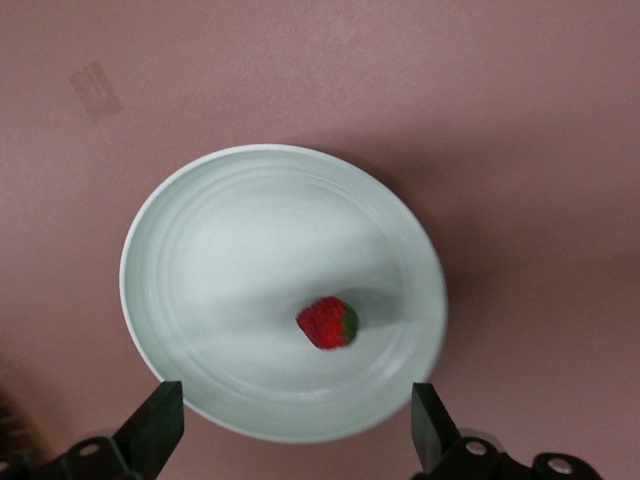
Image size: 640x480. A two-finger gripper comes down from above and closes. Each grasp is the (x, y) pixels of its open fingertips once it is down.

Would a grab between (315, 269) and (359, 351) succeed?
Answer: Yes

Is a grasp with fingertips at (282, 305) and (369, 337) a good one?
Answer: Yes

